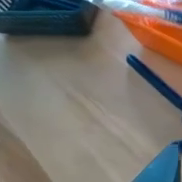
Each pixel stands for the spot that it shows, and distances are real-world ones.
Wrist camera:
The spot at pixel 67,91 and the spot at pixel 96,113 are 5 cm apart.
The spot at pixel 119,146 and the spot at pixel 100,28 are 16 cm apart.
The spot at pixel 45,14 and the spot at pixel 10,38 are 9 cm apart.
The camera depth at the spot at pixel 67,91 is 38 cm.
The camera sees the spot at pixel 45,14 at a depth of 38 cm.
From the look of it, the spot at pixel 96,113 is 35 cm from the camera.
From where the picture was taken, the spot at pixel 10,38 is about 45 cm away.
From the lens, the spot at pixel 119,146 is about 32 cm away.
